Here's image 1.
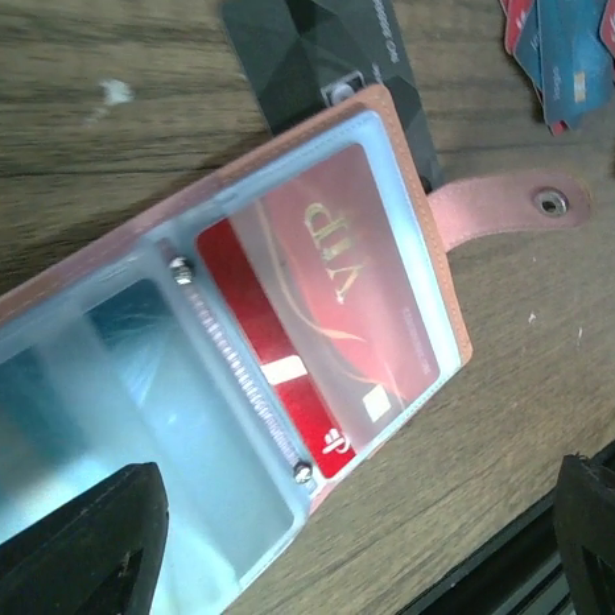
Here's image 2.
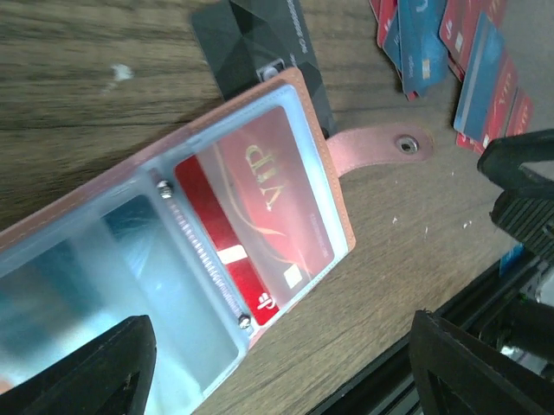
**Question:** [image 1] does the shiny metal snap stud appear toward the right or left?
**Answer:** right

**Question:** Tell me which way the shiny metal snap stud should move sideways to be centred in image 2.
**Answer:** left

